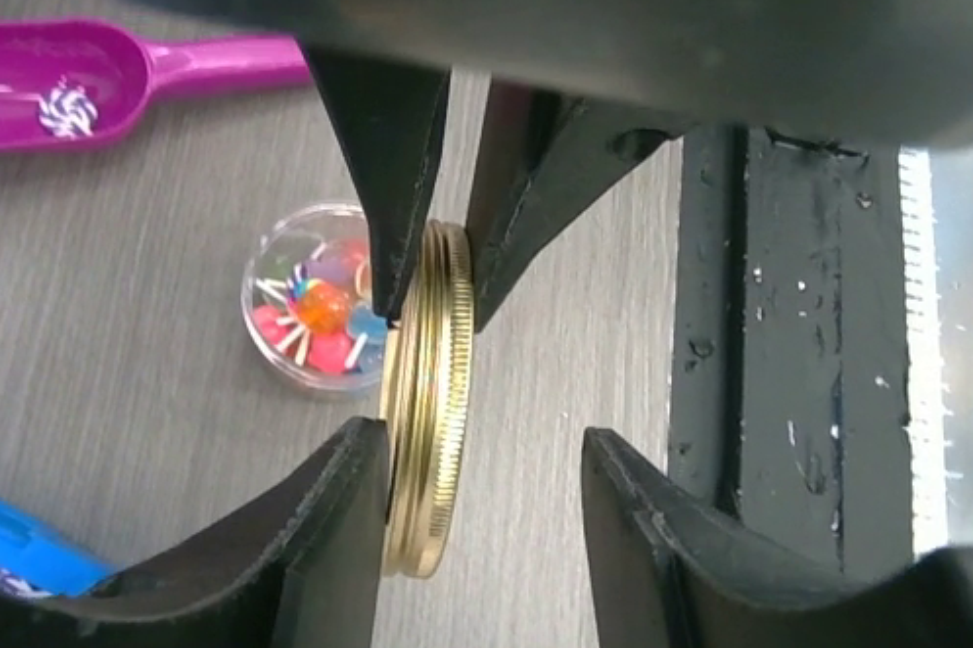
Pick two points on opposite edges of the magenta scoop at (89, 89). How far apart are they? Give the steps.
True span ≈ 6.1 cm
Edge pixels: (88, 19), (90, 147)
Span in the image = √((90 - 88)² + (147 - 19)²) = 128 px
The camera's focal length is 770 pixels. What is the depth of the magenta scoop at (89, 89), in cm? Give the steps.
Depth = focal length · true span / span in the image = 770 · 6.1 / 128 = 36.7 cm
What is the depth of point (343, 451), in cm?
11.7
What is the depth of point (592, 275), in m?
0.43
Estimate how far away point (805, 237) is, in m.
0.46
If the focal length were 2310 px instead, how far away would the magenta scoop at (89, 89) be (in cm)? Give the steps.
Depth = focal length · true span / span in the image = 2310 · 6.1 / 128 = 110.1 cm
